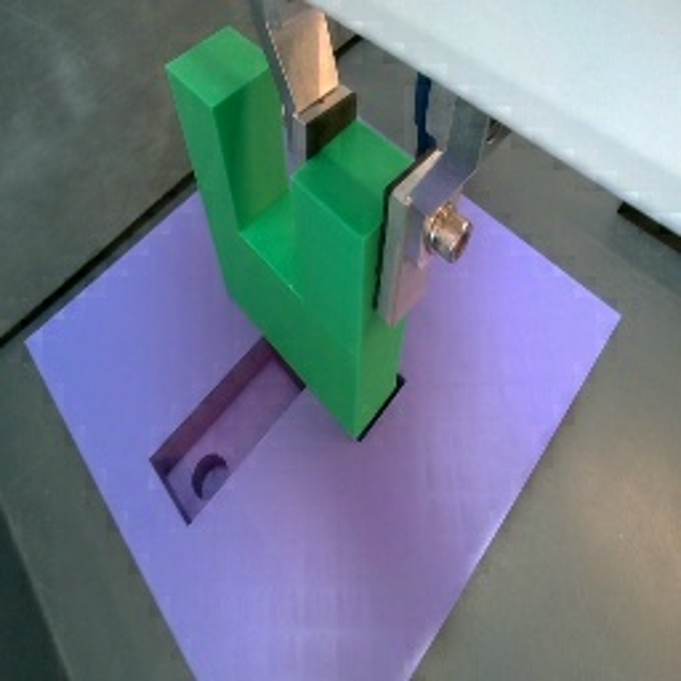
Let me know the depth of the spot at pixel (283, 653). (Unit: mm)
163 millimetres.
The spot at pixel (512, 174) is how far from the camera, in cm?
33.5 centimetres.
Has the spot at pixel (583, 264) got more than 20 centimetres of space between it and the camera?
Yes.
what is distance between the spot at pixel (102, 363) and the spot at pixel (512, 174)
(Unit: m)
0.312 metres.
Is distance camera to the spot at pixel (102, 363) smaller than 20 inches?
Yes.
